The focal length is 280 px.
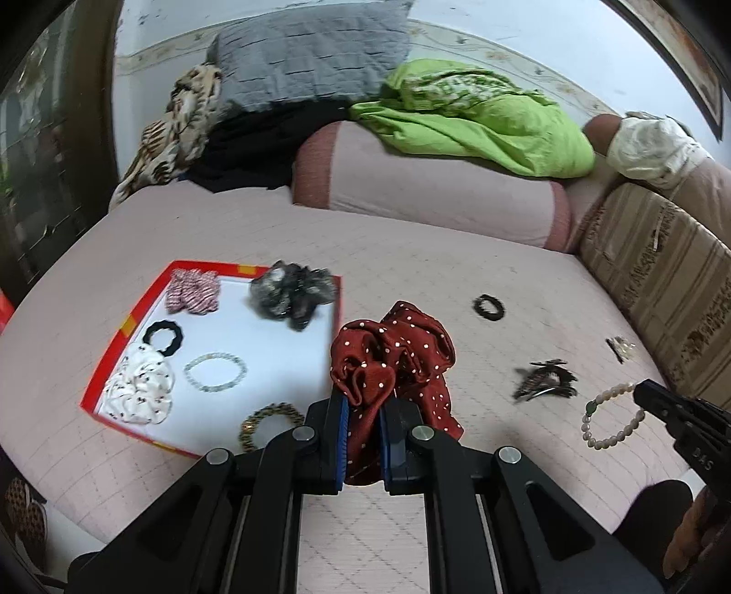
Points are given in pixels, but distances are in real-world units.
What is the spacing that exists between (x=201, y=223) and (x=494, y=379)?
0.590 meters

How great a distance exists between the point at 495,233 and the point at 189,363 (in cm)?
72.8

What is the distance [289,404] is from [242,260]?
0.277 m

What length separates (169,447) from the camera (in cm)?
17.3

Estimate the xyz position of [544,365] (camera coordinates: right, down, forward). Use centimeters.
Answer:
(23.5, 7.8, 30.6)

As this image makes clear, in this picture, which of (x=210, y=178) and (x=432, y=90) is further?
(x=210, y=178)

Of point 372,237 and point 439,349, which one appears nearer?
point 439,349

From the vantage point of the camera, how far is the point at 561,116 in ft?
1.800

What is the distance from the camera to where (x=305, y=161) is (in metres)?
0.615

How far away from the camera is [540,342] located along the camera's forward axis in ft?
1.256

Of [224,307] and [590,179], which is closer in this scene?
[224,307]

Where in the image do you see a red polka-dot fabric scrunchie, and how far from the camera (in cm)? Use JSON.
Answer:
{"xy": [393, 357], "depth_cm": 11.0}

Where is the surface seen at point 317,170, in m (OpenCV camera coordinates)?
(-0.111, -0.323, 0.612)

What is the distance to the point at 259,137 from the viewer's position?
60.1 cm

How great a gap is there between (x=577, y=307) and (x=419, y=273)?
367 mm

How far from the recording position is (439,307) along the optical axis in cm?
41.2

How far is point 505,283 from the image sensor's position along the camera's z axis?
19.22 inches

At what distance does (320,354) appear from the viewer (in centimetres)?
30.5

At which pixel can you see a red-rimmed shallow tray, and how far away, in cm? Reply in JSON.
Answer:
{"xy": [133, 320], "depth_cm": 26.1}
